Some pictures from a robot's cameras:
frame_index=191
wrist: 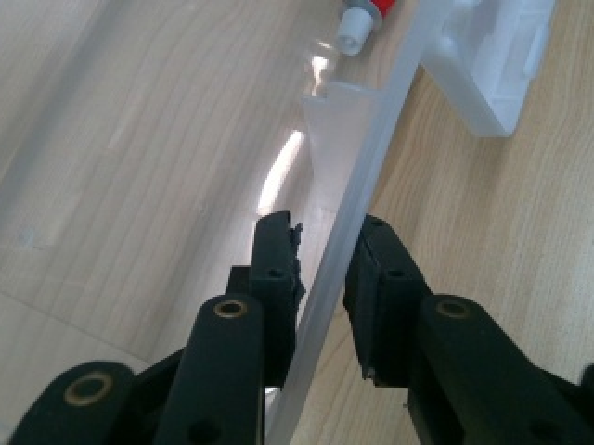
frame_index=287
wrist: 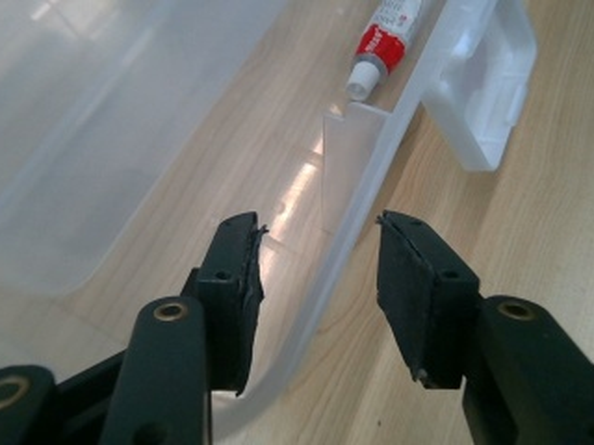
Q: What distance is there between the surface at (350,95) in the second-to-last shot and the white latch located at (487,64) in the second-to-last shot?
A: Just about 79mm.
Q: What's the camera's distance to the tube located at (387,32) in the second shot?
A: I'd estimate 225mm.
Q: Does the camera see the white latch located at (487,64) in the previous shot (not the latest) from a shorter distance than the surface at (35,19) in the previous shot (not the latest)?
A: yes
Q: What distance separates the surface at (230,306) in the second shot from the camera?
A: It's roughly 74mm from the lens.
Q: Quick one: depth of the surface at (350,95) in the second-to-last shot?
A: Estimated at 199mm.
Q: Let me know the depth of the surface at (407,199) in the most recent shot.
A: It's 208mm away.
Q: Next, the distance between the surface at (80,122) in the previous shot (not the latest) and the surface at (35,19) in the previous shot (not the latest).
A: I'd say 82mm.
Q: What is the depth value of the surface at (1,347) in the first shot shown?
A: Around 182mm.
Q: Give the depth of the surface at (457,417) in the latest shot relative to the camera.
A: 170mm from the camera.
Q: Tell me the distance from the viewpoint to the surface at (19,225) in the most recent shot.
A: 212mm or so.
